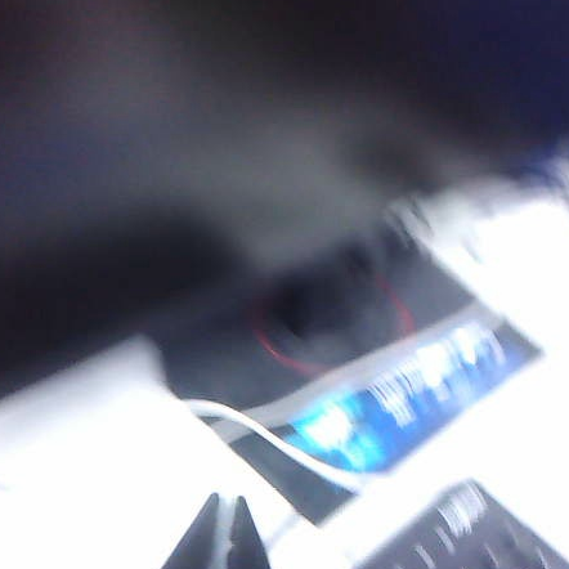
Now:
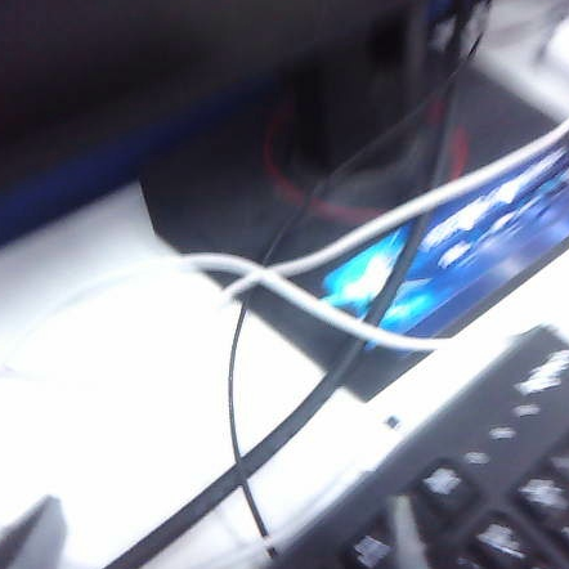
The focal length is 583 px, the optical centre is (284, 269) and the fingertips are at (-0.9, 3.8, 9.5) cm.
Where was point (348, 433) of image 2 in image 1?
[311, 556]
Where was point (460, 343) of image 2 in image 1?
[392, 478]
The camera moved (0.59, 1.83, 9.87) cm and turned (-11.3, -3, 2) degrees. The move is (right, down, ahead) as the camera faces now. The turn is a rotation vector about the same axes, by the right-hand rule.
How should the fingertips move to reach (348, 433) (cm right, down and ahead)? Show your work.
In image 1: (311, 556)
Lens distortion: small, but the parallax is too slight for a reliable depth
Depth ≈ 25.7 cm
Right of the camera = (x - centre x) · depth / focal length = (348 - 284) · 25.7 / 583 = 2.8 cm
Down from the camera = (y - centre y) · depth / focal length = (433 - 269) · 25.7 / 583 = 7.2 cm
From the fingertips = (right, down, depth) - fingertips = (2.8, 7.2, 25.7) - (-0.9, 3.8, 9.5) = (3.7, 3.4, 16.2) cm
If I closed now, would that point be between the fingertips? no
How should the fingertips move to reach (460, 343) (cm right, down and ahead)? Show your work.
In image 1: (392, 478)
Lens distortion: small
With the camera's turn undone = (392, 478) rotated by (11.3, 3, -2) degrees = (423, 353)
Disparity in x = 423 - 460 = -37 px
Pixels from centre = 423 - 284 = 139 px
Depth = (focal length · move right - pixels from centre · move ahead) / disparity = (583 · 0.59 - 139 · 9.87) / (-37) = (343.97 - 1371.93) / (-37) = -1027.96 / (-37) = 27.8 cm
Right of the camera = (x - centre x) · depth / focal length = (460 - 284) · 27.8 / 583 = 8.4 cm
Down from the camera = (y - centre y) · depth / focal length = (343 - 269) · 27.8 / 583 = 3.5 cm
From the fingertips = (right, down, depth) - fingertips = (8.4, 3.5, 27.8) - (-0.9, 3.8, 9.5) = (9.3, -0.3, 18.3) cm
If I closed now, would that point be between the fingertips? no
